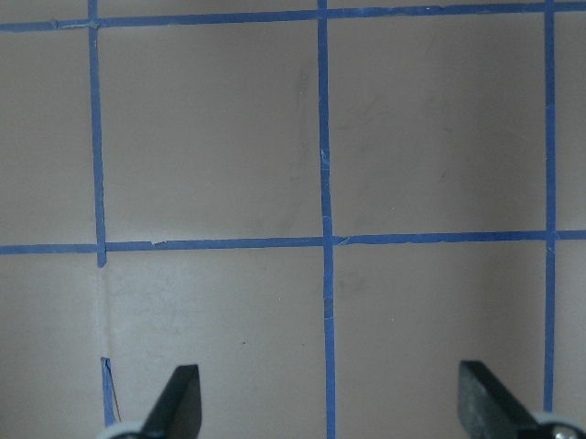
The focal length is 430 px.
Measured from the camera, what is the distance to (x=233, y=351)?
46.8 centimetres

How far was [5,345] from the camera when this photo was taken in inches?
18.56

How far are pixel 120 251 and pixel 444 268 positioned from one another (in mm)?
351

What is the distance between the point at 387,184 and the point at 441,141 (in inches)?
2.85

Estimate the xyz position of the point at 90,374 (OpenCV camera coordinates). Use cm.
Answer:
(-22.7, 17.2, 47.2)

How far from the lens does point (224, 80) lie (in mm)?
451

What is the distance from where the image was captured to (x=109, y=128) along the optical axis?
1.496ft

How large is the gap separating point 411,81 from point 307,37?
0.119 meters

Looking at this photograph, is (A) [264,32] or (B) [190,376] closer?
(B) [190,376]

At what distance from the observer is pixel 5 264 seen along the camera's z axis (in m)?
0.466

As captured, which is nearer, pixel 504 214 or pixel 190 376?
pixel 190 376

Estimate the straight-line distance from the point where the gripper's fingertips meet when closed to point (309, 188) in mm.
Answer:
310

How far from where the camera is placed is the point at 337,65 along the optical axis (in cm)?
44.8

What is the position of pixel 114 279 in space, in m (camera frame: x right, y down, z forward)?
(-0.197, 0.066, 0.465)

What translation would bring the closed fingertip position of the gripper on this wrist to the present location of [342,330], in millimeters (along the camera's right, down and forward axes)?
(41, 64, 304)

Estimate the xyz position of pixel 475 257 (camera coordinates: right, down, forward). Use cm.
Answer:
(19.4, 4.1, 45.7)

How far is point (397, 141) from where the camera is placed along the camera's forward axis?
452mm

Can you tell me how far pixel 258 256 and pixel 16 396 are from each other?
31.6 centimetres

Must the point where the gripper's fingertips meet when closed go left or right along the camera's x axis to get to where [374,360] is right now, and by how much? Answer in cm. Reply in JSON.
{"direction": "right", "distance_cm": 7.6}

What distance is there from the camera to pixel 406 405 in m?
0.468

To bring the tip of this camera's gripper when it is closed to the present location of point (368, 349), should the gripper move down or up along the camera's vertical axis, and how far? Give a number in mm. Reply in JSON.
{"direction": "down", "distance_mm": 85}

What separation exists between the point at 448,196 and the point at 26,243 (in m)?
0.460

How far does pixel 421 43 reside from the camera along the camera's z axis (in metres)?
0.445

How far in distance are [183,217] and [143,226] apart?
4.5 centimetres

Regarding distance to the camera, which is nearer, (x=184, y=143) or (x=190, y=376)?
(x=190, y=376)
